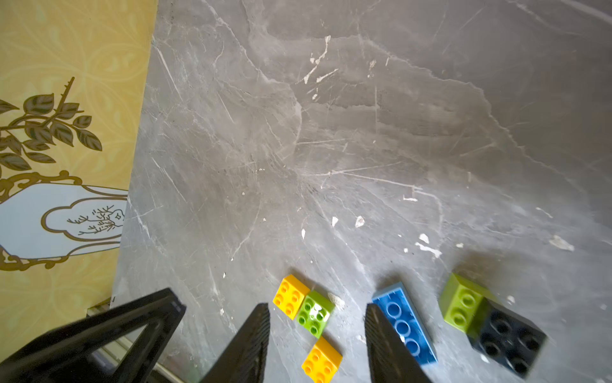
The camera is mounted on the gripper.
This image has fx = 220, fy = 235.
From the tips of the fingers, how far forward along the approach axis is the blue lego brick located at (392, 298)?
(A) 12cm
(B) 8cm
(C) 6cm
B
How far does the green brick located at (317, 307) sit from the gripper fingertips?
(A) 32cm
(B) 15cm
(C) 66cm
B
How far apart sideways are the gripper tips and the blue lego brick located at (392, 298), and in what direction?
(A) right 8cm
(B) left 8cm
A
